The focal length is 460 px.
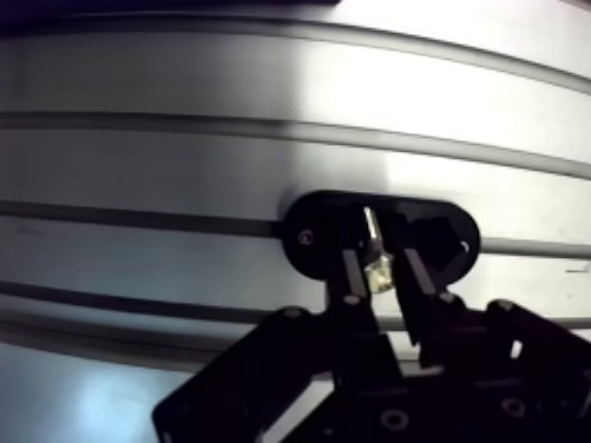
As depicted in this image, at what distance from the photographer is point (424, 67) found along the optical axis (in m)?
0.21

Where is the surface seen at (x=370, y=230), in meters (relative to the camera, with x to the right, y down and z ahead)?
(0.033, 0.004, 0.195)

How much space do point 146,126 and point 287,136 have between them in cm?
7.1

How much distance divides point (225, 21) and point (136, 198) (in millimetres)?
99

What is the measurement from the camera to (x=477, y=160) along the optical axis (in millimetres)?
228

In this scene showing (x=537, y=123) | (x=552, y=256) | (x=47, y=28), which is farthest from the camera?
(x=552, y=256)

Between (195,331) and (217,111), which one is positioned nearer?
(217,111)

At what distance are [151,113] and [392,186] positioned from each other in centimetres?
12.6

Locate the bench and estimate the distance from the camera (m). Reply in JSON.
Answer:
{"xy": [156, 153], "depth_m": 0.216}

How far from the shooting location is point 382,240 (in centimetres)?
19.3

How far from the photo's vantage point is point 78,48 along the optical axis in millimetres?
198

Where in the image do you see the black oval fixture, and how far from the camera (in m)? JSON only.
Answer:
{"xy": [319, 218], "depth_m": 0.219}

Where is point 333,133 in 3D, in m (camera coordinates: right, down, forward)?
(0.019, -0.044, 0.222)

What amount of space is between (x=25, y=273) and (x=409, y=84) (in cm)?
23.6

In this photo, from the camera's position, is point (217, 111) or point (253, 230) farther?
point (253, 230)

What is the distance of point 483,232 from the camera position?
0.23 metres

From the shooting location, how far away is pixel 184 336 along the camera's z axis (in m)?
0.24

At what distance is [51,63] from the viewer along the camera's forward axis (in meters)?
0.20

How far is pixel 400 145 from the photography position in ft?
0.74
